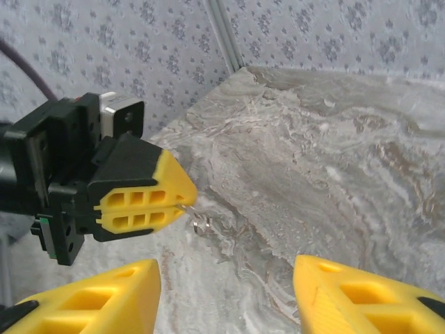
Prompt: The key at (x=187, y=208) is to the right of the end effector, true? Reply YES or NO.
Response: NO

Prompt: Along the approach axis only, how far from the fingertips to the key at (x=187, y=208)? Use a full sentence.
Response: Along where the gripper points, the separation between its tips and the key at (x=187, y=208) is 9.1cm.

